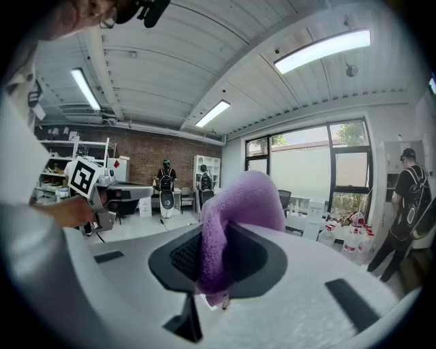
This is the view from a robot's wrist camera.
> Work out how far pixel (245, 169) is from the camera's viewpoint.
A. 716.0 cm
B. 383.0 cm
B
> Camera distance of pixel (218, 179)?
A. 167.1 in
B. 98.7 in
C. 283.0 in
A
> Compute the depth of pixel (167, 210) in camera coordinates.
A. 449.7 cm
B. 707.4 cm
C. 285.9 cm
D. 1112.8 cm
C
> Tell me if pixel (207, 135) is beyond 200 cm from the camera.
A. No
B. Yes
B
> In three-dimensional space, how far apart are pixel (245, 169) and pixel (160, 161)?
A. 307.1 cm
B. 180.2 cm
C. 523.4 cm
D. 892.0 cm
A
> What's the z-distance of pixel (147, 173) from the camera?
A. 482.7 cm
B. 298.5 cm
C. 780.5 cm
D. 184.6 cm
B
